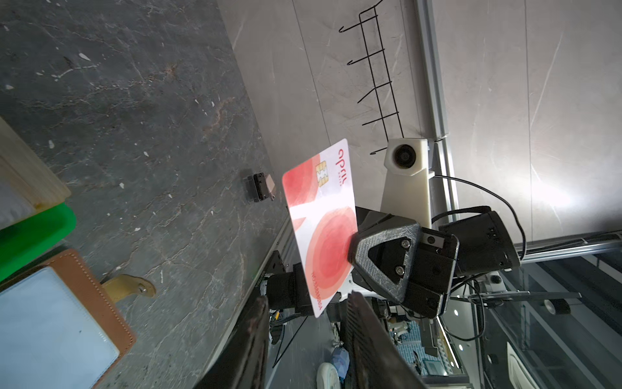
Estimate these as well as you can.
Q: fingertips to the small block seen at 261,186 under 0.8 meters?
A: Yep.
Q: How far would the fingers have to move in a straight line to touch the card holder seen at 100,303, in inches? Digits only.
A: 8.6
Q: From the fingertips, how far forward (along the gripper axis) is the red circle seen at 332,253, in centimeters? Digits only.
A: 3.8
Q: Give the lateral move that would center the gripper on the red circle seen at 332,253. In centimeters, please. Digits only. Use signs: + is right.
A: +1.5
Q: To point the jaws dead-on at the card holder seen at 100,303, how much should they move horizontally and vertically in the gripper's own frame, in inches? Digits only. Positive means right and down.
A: -7.3, +3.5
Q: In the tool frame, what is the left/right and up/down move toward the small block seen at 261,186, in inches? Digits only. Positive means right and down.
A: -4.1, +5.3
